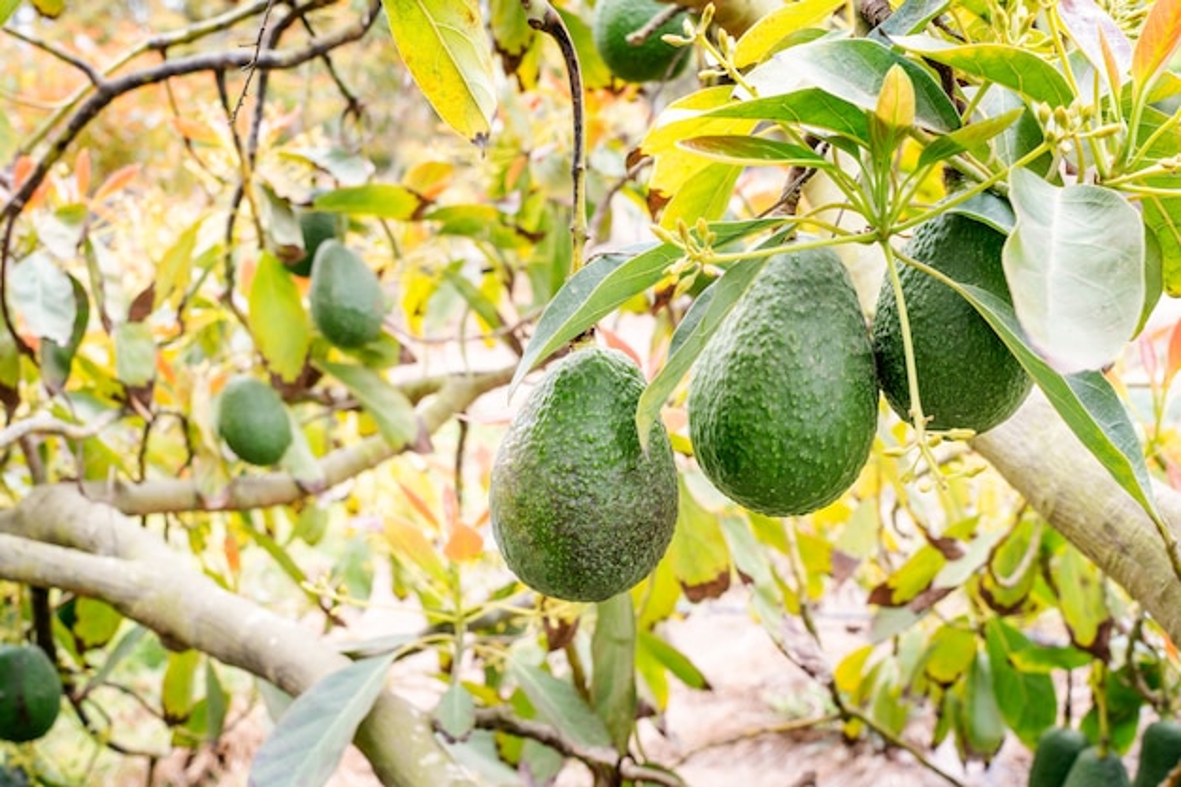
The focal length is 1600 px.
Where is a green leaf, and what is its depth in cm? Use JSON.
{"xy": [610, 291], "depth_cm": 60.6}
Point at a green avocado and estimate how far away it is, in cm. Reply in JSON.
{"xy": [787, 389], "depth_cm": 63.0}
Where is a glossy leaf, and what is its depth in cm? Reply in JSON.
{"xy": [855, 78], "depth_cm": 57.6}
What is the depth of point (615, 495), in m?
0.652
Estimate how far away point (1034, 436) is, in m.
0.798
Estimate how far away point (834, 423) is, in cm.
63.2
